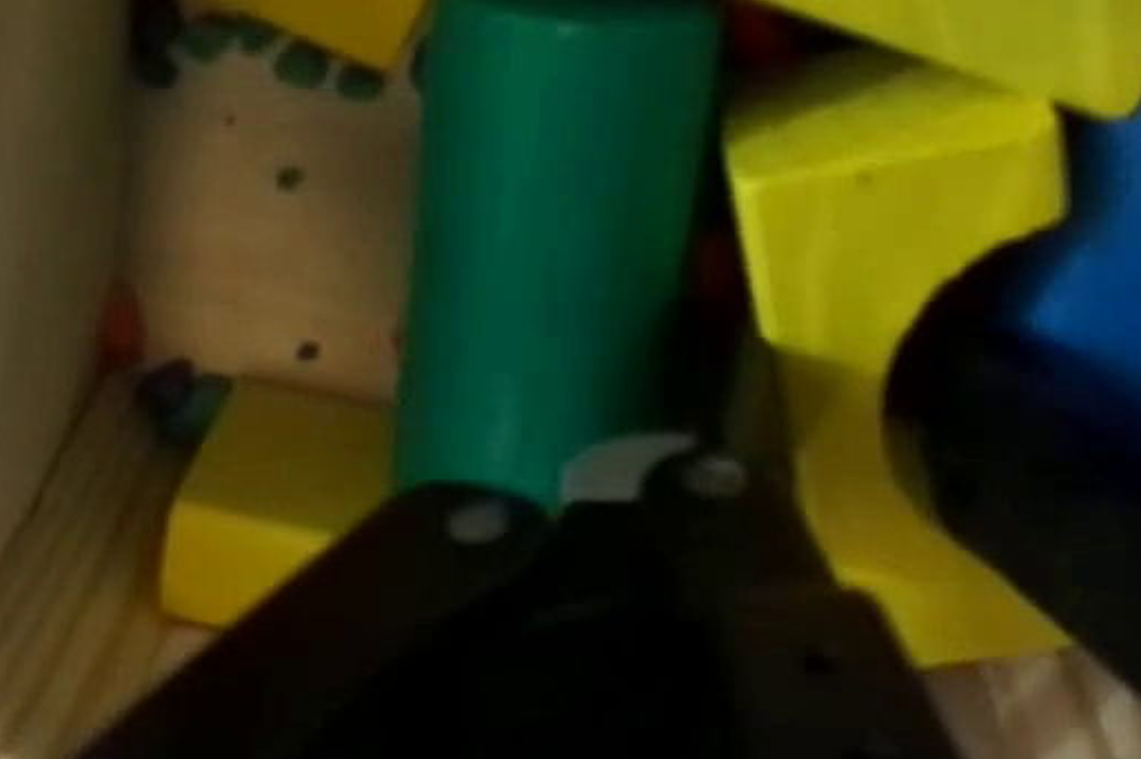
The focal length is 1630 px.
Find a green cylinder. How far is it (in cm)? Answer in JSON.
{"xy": [571, 41], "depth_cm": 14.6}
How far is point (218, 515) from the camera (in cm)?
17.1
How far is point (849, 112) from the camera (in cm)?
15.6
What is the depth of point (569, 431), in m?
0.163
